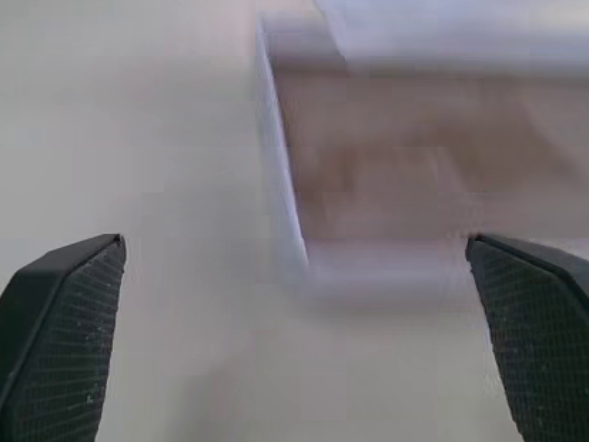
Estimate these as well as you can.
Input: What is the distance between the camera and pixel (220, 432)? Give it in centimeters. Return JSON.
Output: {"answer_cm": 11}
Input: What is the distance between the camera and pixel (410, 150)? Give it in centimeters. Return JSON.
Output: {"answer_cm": 18}
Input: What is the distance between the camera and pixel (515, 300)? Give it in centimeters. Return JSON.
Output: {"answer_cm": 9}
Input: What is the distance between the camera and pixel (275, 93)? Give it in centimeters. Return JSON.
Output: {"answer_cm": 18}
